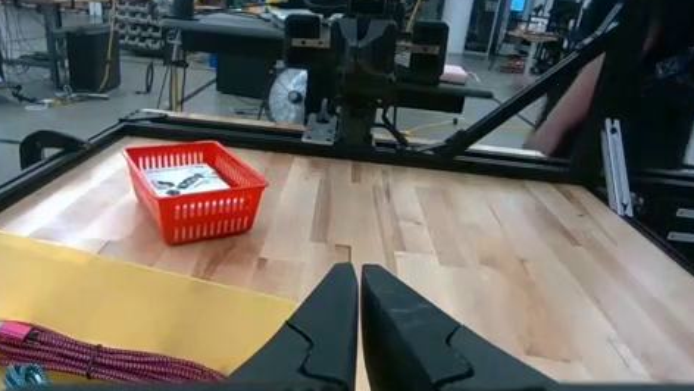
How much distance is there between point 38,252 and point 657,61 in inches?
33.97

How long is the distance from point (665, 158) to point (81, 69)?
148.01 inches

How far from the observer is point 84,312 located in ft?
1.039

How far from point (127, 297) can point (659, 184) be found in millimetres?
778

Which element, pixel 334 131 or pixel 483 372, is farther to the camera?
pixel 334 131

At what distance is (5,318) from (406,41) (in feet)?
1.598

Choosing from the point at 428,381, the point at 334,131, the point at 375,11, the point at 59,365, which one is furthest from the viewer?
the point at 334,131

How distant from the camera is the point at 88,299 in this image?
314 millimetres

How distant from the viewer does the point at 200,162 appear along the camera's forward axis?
0.581m

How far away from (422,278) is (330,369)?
415 millimetres

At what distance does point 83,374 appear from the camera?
289 mm

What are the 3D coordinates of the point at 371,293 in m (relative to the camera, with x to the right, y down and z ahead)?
(0.004, 0.018, 0.089)

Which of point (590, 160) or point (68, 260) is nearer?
point (68, 260)

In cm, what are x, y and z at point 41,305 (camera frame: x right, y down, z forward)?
(-21.8, 7.8, 32.3)

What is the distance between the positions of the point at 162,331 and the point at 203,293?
4.2 cm

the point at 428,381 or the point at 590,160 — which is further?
the point at 590,160

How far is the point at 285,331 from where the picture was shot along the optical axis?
7.1cm

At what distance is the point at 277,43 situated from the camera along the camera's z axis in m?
1.005

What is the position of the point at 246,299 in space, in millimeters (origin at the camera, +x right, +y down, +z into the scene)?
(-65, 66, 301)

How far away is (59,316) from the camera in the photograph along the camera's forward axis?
1.064ft

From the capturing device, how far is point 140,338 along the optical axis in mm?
318

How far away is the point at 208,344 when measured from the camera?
31.2 centimetres

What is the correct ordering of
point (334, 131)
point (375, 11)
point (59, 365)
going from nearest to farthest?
point (59, 365)
point (375, 11)
point (334, 131)
